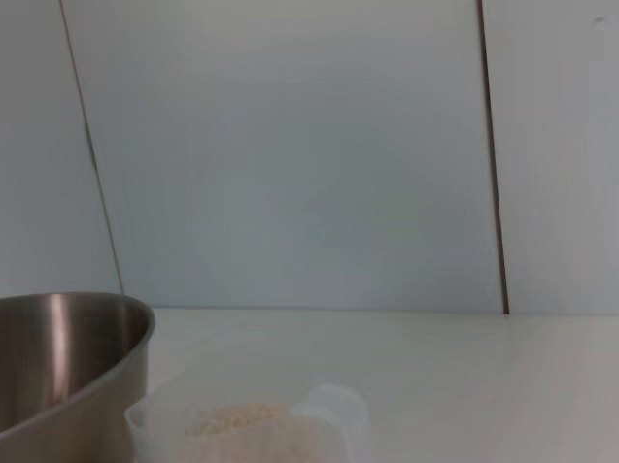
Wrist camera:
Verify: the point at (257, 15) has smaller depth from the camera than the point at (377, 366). no
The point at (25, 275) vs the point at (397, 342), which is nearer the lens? The point at (397, 342) is closer to the camera.
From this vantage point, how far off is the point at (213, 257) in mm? It's about 594 millimeters away.
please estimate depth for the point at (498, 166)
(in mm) About 460 millimeters.
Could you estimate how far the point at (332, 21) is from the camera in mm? It's roughly 485 millimeters from the lens.
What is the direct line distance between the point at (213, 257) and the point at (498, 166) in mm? Somewhere around 290 millimeters.
